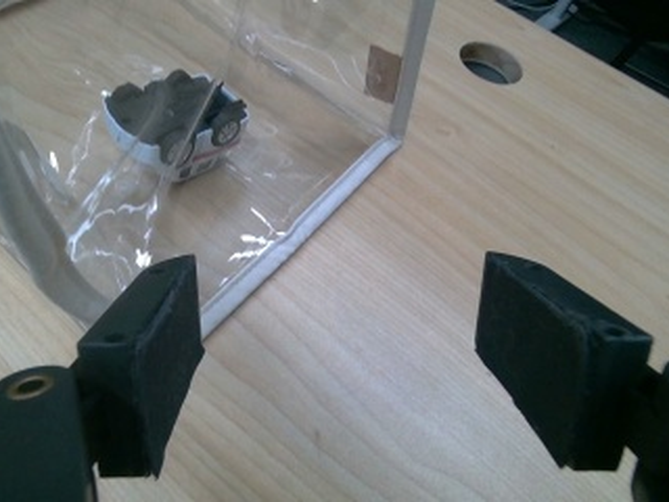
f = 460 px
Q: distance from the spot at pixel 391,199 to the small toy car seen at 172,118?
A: 12.3 cm.
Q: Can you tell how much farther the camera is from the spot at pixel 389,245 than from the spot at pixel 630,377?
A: 17.0 cm.
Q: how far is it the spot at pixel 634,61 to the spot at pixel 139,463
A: 201.5 cm.
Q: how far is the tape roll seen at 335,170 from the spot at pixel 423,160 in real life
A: Tape roll not visible.
